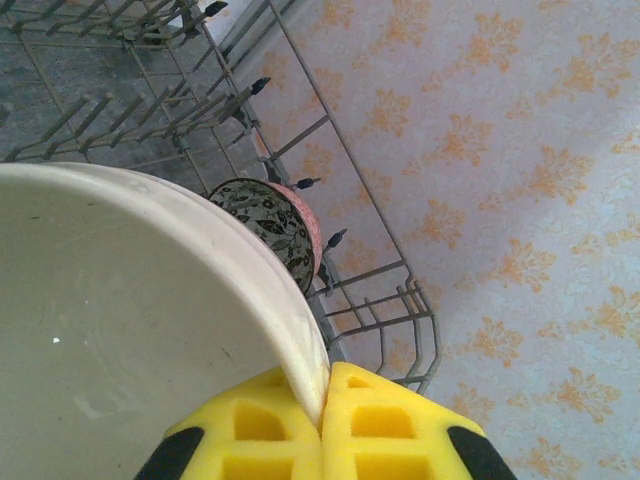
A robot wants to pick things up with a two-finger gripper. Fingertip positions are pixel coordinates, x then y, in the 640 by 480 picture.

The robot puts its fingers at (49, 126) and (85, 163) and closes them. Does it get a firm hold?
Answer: No

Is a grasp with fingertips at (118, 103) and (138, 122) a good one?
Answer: Yes

